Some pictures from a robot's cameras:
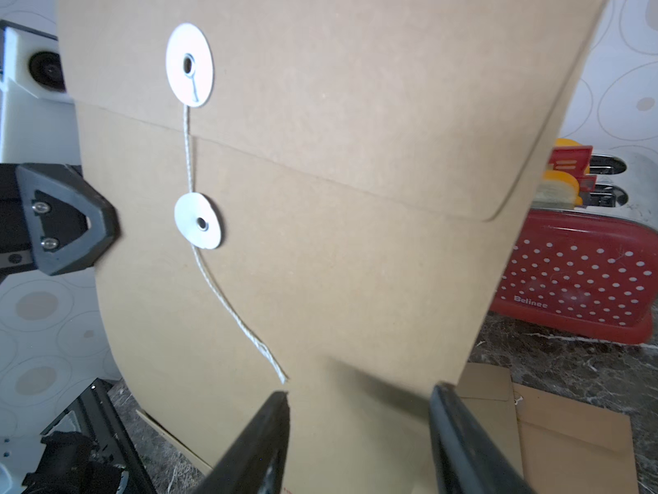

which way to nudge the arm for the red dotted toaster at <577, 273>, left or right Right for the red dotted toaster at <577, 273>.
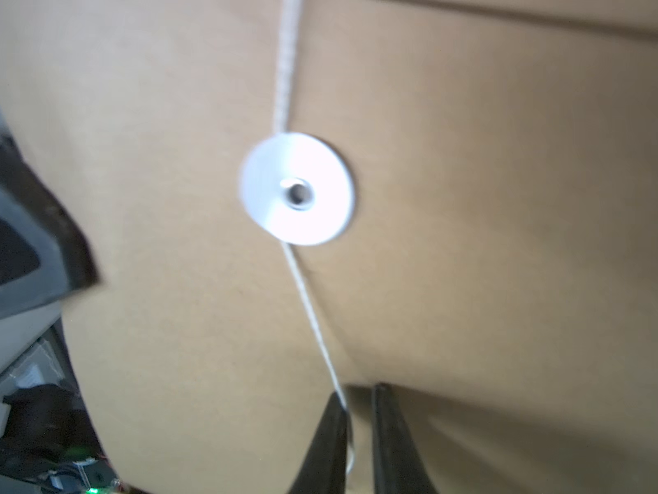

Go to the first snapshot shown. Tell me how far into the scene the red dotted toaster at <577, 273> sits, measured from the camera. Somewhere near 13.4 inches.
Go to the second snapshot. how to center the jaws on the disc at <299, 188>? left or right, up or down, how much Roughly 0.6 inches left and 2.7 inches up.
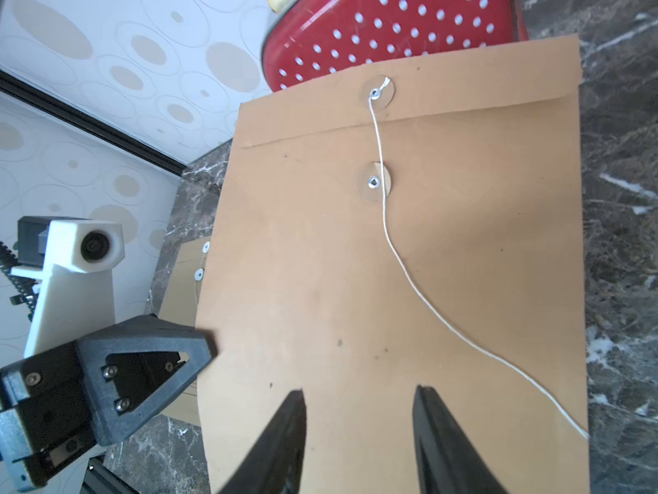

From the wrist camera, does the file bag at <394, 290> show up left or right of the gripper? I'm going with right.
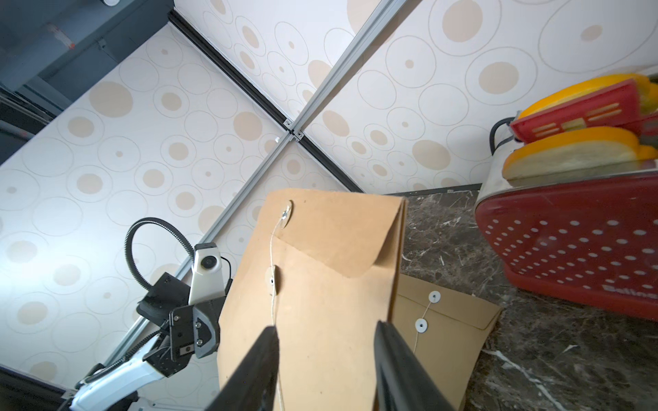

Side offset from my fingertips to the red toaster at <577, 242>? 10.1 inches right or so.
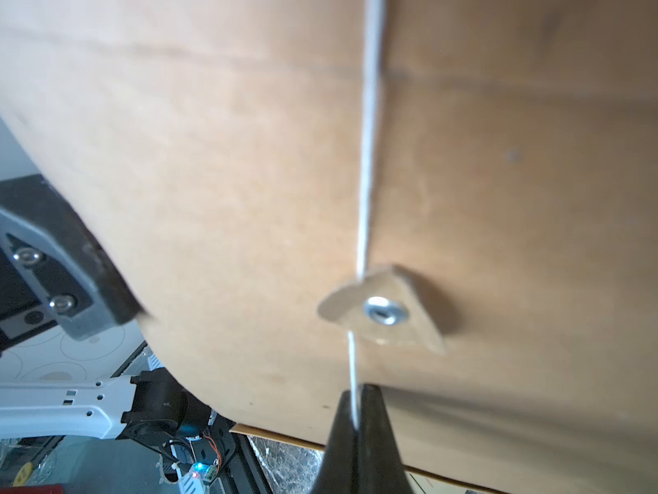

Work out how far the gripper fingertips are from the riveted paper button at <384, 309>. My estimate: 2.1 inches.
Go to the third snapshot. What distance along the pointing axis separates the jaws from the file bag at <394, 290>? Estimated 2.6 inches.
